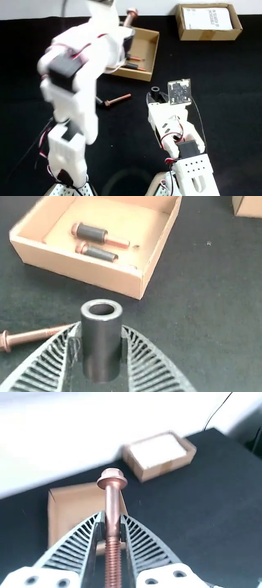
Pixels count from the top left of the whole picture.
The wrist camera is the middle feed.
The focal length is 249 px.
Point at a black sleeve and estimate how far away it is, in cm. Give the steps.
Position in the image: (100, 339)
Edge pixels: (101, 298), (101, 383)
Span in the image = 383 - 298 = 85 px
True span ≈ 4.2 cm
Depth = focal length * true span / span in the image = 249 * 4.2 / 85 = 12.3 cm
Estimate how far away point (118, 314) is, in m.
0.115
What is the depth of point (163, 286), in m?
0.278
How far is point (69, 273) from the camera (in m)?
0.284
